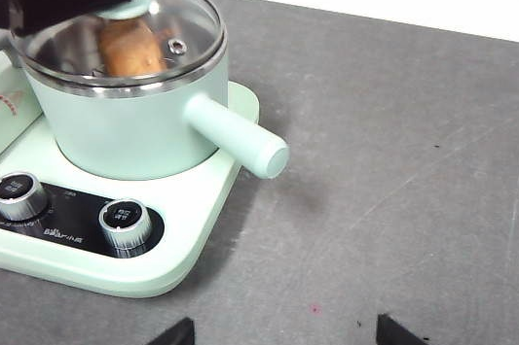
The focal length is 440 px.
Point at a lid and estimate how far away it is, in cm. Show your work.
Pixel: (153, 38)
Edge pixels: (43, 73), (218, 15)
Size in pixels = √((218 - 43)² + (73 - 15)²) = 184 px
True size ≈ 14.4 cm
Depth = focal length × true size / size in pixels = 440 × 14.4 / 184 = 34.4 cm
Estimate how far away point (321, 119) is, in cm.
52.3
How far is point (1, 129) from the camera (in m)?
0.36
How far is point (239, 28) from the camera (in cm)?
64.6
